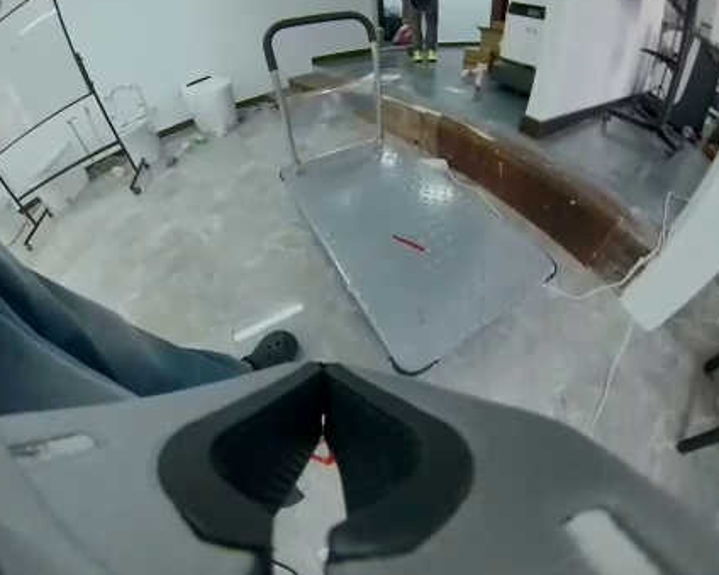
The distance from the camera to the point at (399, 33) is 293 centimeters.
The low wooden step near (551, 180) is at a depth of 93 centimeters.
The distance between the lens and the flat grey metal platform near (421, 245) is 85 centimeters.
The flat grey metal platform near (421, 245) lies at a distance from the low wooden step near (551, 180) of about 71 centimeters.
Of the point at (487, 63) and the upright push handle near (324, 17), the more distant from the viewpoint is the point at (487, 63).
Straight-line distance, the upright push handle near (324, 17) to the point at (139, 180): 198 centimeters.
